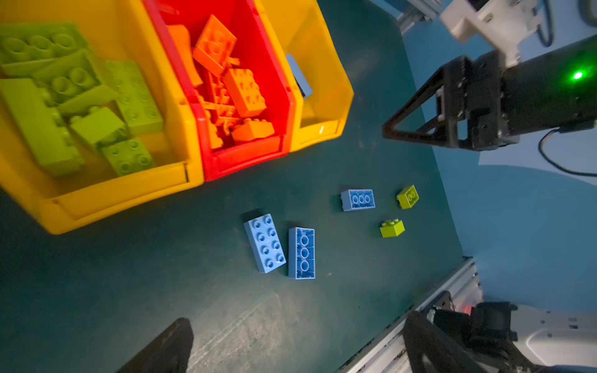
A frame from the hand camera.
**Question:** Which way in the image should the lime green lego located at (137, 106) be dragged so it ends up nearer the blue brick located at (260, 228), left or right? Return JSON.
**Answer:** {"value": "right"}

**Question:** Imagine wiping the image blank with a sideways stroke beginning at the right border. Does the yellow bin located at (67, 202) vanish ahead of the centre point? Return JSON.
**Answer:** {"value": "no"}

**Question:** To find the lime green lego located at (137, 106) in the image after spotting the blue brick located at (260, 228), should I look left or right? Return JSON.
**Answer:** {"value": "left"}

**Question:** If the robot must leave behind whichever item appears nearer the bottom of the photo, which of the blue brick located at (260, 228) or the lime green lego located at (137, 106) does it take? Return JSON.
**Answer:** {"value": "the lime green lego"}

